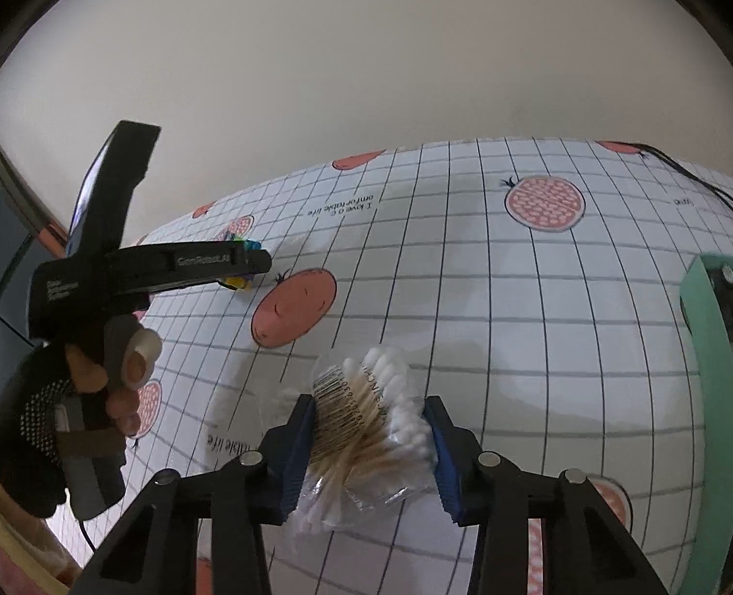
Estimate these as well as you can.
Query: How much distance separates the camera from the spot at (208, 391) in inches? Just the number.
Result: 7.4
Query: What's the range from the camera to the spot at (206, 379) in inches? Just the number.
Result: 7.7
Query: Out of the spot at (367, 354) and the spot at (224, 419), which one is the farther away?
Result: spot at (224, 419)
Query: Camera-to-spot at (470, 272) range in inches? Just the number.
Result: 6.6
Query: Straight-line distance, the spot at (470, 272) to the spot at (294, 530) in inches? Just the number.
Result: 6.7
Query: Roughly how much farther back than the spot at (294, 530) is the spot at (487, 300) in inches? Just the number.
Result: 1.7
